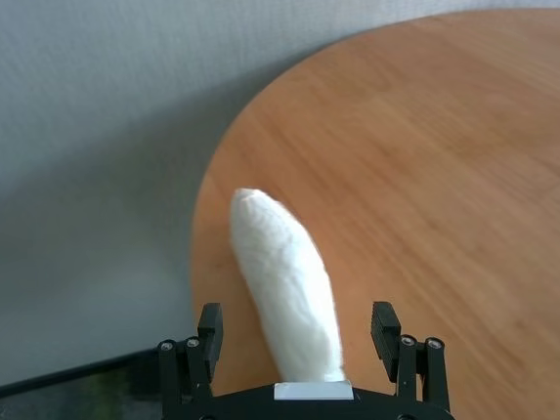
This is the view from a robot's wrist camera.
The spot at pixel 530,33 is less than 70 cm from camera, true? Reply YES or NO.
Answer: YES
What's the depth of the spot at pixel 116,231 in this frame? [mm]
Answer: ~618 mm
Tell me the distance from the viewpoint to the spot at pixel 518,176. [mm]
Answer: ~291 mm
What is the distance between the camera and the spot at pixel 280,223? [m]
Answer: ~0.223 m
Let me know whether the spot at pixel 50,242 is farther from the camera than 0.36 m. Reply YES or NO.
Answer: YES
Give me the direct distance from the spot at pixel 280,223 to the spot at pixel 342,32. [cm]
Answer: ~33.2 cm
